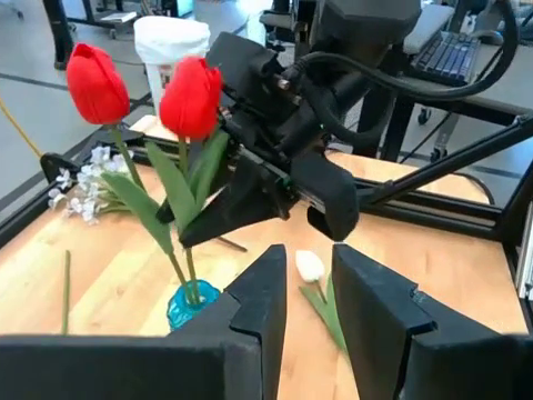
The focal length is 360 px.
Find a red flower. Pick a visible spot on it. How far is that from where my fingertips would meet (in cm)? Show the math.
Where the fingertips would meet: at (308, 266), depth: about 11.0 cm
Red flower: at (96, 83), depth: about 20.4 cm
Forward = object depth - fingertip depth = 20.4 - 11.0 = 9.4 cm
Right of the fingertips: about -11.2 cm
Down from the fingertips: about -8.7 cm
Distance = sqrt(forward^2 + right^2 + down^2) = sqrt(9.4^2 + (-11.2)^2 + (-8.7)^2) = 17.0 cm
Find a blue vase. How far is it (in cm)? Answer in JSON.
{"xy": [179, 306], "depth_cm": 31.9}
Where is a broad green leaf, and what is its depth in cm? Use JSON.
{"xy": [132, 195], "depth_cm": 26.0}
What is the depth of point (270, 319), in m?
0.066
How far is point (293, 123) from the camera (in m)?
0.256
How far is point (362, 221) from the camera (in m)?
0.621
